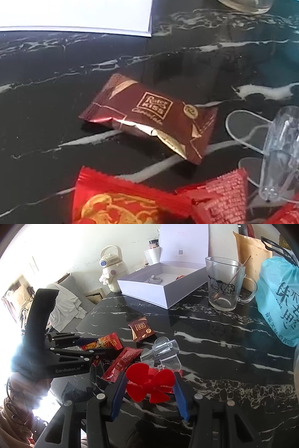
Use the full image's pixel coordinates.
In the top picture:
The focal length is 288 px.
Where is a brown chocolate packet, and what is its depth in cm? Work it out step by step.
Location: (149, 117)
Edge pixels: (97, 93), (210, 138)
Size in pixels = sqrt((210 - 97)^2 + (138 - 93)^2) = 122 px
Actual size: about 6.9 cm
Distance from the camera = focal length * actual size / size in pixels = 288 * 6.9 / 122 = 16.3 cm
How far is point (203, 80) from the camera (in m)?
0.18
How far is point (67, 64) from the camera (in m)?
0.19
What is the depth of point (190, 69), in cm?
18.9
